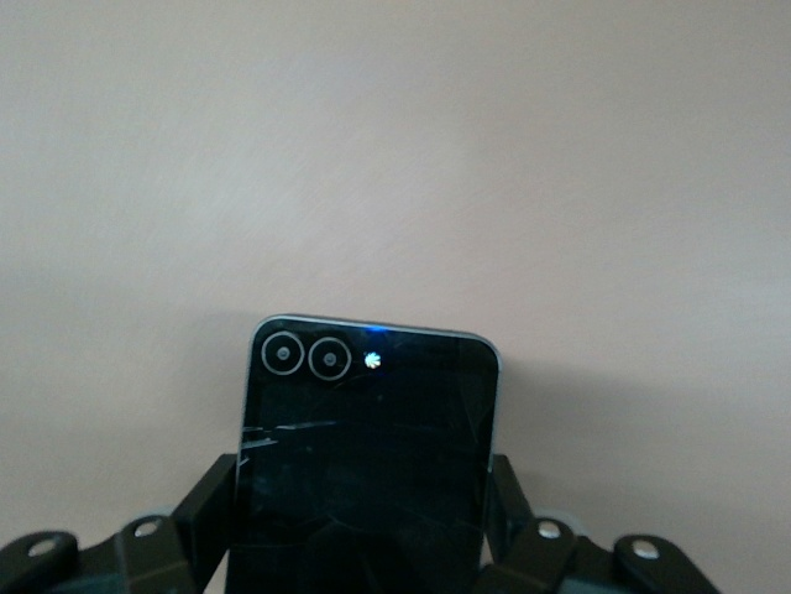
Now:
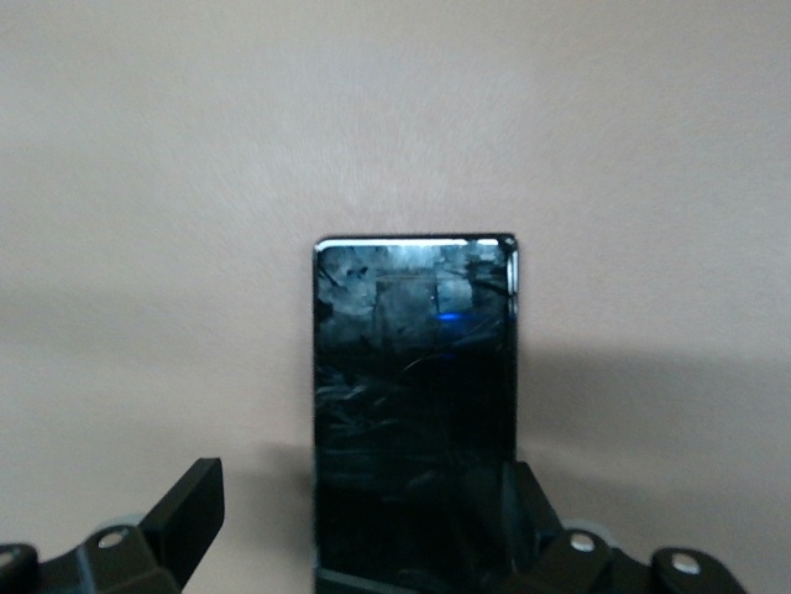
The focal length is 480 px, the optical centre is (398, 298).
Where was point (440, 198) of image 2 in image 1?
[371, 257]
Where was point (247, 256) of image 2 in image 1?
[184, 290]
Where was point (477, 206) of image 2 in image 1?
[404, 267]
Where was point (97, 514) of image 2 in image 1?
out of view
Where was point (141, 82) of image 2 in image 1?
[92, 108]
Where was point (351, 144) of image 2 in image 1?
[295, 197]
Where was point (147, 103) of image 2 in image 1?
[97, 130]
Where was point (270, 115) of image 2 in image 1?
[219, 160]
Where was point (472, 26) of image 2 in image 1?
[415, 108]
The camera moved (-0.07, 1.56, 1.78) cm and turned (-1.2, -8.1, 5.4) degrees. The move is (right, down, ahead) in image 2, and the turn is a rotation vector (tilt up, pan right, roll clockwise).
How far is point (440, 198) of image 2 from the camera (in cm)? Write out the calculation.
Match in image 1: (371, 257)
Lens distortion: small
Corrected for the turn = (371, 257) rotated by (1.2, 8.1, -5.4) degrees = (435, 246)
Shift in y = 246 - 198 = 48 px
Pixels from centre = 246 - 298 = -52 px
Depth = (focal length × move down - pixels from centre × move ahead) / shift = (480 × 1.56 - (-52) × 1.78) / 48 = (748.8 - (-92.56)) / 48 = 841.36 / 48 = 17.5 cm
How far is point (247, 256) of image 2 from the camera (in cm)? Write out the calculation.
Match in image 1: (184, 290)
Lens distortion: small
Corrected for the turn = (184, 290) rotated by (1.2, 8.1, -5.4) degrees = (261, 297)
Shift in y = 297 - 256 = 41 px
Pixels from centre = 297 - 298 = -1 px
Depth = (focal length × move down - pixels from centre × move ahead) / shift = (480 × 1.56 - (-1) × 1.78) / 41 = (748.8 - (-1.78)) / 41 = 750.58 / 41 = 18.3 cm
